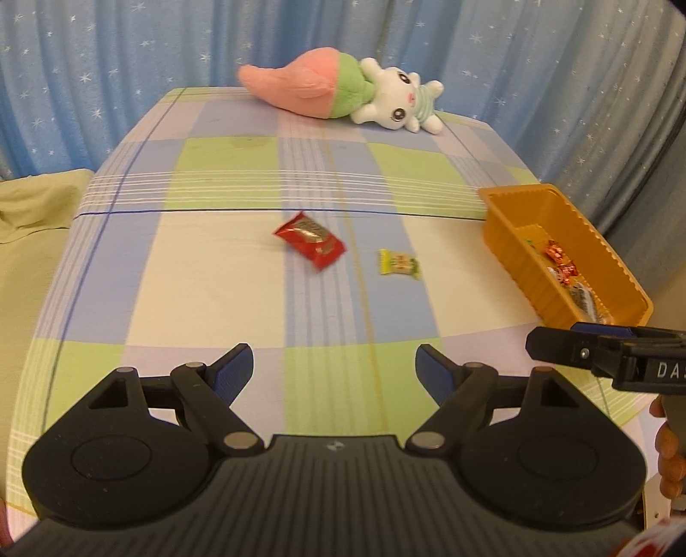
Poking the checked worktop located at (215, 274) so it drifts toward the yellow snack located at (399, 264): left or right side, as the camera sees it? Left
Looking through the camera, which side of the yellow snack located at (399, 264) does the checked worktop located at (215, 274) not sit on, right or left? Right
